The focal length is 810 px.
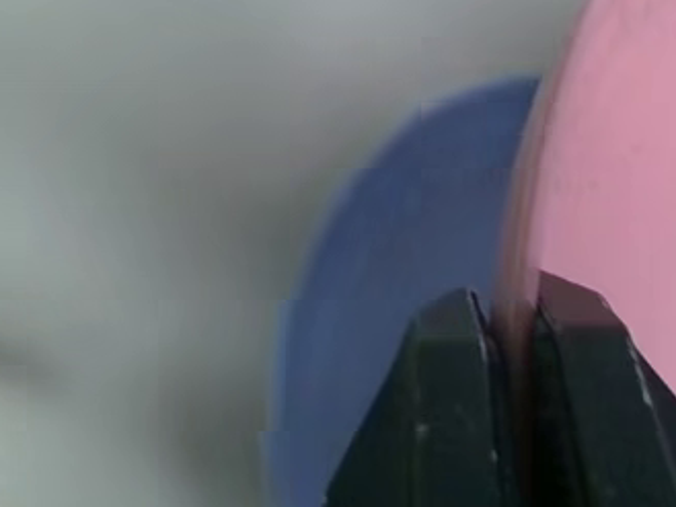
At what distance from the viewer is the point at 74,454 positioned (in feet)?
0.51

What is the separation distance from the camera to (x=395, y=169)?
0.19m

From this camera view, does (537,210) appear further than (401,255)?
No

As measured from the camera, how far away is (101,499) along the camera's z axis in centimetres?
15.2

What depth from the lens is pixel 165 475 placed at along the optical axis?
0.518ft

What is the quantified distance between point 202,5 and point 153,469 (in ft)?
0.41

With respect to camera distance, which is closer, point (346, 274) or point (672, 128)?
point (672, 128)

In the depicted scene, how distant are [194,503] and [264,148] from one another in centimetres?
8.8

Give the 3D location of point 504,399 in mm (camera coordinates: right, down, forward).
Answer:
(15, 13, 72)

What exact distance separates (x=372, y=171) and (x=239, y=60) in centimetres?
5.6

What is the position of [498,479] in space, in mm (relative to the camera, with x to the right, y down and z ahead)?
(13, 18, 62)

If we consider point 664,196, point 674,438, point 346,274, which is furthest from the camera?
point 346,274

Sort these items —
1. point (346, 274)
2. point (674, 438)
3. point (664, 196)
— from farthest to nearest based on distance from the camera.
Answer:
point (346, 274) > point (664, 196) > point (674, 438)

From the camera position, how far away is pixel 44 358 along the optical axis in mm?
162

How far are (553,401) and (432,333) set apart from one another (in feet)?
0.04

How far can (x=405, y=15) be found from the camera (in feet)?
0.81

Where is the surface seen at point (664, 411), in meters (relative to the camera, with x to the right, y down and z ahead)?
(0.028, 0.014, 0.067)

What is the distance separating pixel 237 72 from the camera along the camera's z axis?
21.3 centimetres

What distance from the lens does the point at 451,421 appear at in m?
0.07

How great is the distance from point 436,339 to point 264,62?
0.16 meters

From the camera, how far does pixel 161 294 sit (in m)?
0.18
